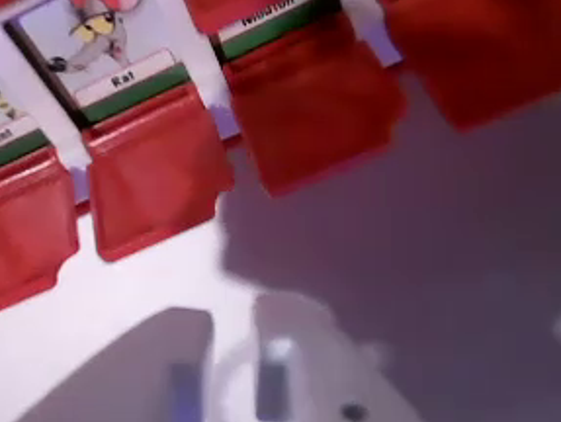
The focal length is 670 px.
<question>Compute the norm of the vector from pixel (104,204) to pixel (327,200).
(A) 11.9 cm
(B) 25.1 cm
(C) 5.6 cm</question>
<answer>C</answer>
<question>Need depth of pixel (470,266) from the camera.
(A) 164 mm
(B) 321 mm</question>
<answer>A</answer>
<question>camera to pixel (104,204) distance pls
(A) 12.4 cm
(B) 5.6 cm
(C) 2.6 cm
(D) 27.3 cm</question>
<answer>A</answer>
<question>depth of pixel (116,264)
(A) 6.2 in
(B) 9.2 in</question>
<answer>A</answer>
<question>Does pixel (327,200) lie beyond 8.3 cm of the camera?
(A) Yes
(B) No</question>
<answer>A</answer>
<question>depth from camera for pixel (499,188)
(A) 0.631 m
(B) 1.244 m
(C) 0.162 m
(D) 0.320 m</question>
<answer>C</answer>
